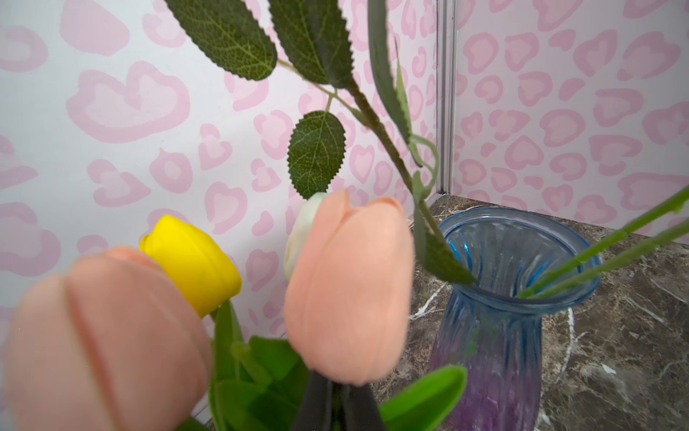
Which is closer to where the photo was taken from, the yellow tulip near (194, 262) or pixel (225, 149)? yellow tulip near (194, 262)
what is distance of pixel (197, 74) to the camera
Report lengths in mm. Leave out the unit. 276
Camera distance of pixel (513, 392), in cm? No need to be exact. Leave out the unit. 21
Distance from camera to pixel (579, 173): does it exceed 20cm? Yes.
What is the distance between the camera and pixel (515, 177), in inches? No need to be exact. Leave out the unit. 23
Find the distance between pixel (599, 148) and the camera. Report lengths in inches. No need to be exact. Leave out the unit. 18
